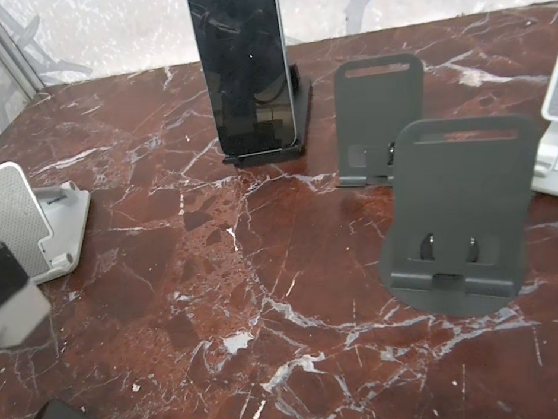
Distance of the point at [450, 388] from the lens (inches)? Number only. 8.4
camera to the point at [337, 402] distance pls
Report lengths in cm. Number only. 22.2
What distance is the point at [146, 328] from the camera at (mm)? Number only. 293
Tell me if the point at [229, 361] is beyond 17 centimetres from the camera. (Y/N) Y
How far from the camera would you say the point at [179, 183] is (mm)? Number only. 404
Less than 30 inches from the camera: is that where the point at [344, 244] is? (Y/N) Y
